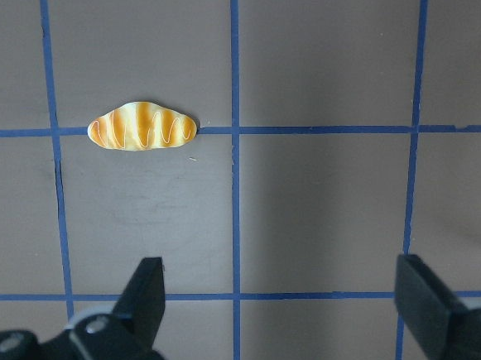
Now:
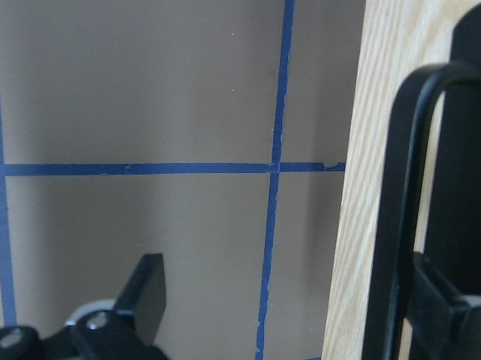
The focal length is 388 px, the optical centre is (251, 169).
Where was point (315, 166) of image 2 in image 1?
[447, 128]
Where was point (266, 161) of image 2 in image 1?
[408, 124]
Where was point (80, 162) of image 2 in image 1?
[282, 125]
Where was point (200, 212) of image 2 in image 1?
[358, 161]
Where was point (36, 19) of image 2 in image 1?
[261, 38]
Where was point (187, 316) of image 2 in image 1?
[348, 240]
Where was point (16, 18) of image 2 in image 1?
[250, 39]
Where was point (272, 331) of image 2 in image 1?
hidden
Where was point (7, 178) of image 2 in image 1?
[240, 135]
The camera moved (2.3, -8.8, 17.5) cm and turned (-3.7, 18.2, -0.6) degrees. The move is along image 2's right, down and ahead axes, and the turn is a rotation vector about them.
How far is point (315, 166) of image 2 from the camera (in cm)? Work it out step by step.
Match in image 1: (447, 128)
Lens distortion: small
Without the rotation = (447, 128) rotated by (3.7, -18.2, 0.6) degrees = (311, 109)
Parallax in y = 109 - 166 = -57 px
Pixels from centre = 109 - 169 = -60 px
Depth = (focal length × move down - pixels from centre × move ahead) / parallax = (388 × (-8.8) - (-60) × 17.5) / (-57) = (-3414.4 - (-1050)) / (-57) = -2364.4 / (-57) = 41.5 cm
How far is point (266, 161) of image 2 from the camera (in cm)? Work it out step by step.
Match in image 1: (408, 124)
Lens distortion: small
Without the rotation = (408, 124) rotated by (3.7, -18.2, 0.6) degrees = (278, 103)
Parallax in y = 103 - 161 = -58 px
Pixels from centre = 103 - 169 = -66 px
Depth = (focal length × move down - pixels from centre × move ahead) / parallax = (388 × (-8.8) - (-66) × 17.5) / (-58) = (-3414.4 - (-1155)) / (-58) = -2259.4 / (-58) = 39.0 cm
